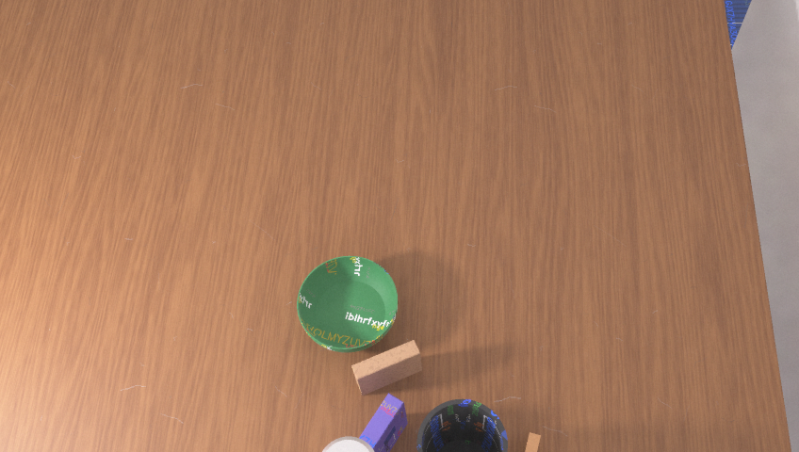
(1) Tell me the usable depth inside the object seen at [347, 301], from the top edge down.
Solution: 0.03 m
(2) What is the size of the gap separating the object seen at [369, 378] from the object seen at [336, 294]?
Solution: 0.02 m
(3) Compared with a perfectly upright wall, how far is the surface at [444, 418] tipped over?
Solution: 1°
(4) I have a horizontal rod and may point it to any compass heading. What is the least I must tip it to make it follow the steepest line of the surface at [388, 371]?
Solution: 89°
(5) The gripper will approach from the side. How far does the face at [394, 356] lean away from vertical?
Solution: 90°
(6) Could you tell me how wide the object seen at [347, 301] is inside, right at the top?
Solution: 0.10 m
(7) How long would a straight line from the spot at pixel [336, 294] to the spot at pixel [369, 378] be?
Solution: 0.12 m
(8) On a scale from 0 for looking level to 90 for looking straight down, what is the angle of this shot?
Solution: 62°
